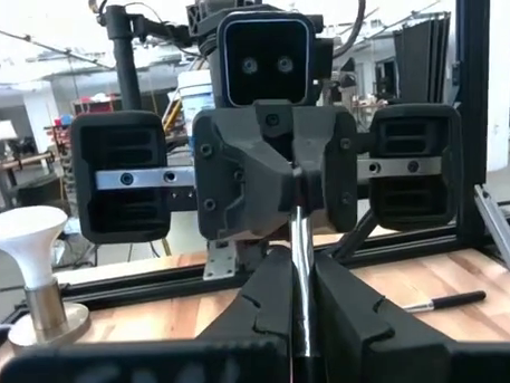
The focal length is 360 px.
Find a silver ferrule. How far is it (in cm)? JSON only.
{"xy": [44, 302], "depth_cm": 47.4}
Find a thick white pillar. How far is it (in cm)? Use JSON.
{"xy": [39, 99], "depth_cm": 412.0}
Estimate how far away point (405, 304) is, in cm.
46.9
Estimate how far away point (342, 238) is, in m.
0.593
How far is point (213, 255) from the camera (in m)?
0.638
